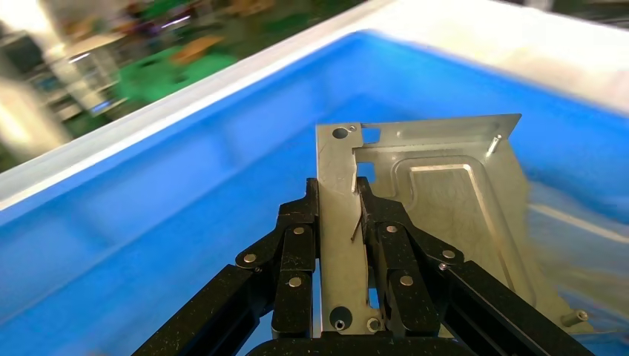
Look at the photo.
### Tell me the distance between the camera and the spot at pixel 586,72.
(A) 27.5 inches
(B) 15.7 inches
(B)

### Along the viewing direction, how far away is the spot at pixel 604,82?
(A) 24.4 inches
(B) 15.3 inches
(B)

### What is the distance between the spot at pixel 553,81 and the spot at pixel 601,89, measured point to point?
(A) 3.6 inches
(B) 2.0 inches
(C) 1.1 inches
(B)

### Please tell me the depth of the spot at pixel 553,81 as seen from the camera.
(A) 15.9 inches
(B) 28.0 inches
(A)

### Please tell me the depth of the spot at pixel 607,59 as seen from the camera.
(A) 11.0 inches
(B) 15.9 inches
(B)

